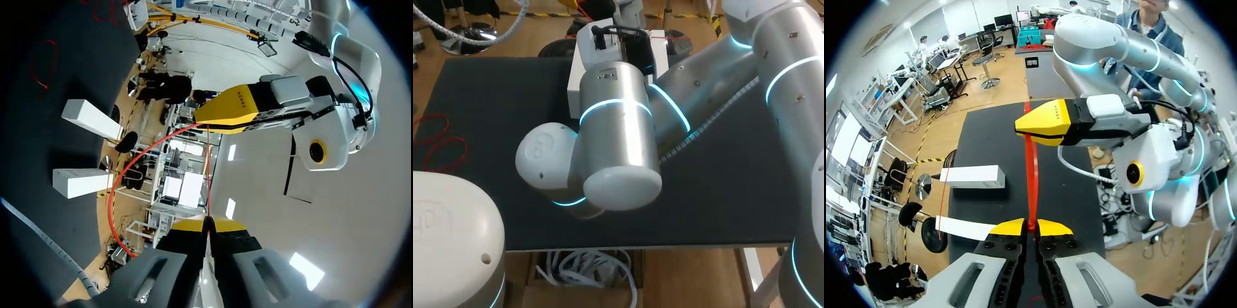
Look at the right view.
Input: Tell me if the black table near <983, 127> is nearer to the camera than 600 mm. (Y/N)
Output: N
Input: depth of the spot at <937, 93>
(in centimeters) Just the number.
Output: 200.1
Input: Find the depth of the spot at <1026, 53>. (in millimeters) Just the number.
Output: 1334
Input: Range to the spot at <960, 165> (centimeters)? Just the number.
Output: 66.6
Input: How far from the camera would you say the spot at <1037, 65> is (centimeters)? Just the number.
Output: 148.1
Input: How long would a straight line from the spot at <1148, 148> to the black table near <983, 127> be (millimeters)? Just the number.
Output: 792
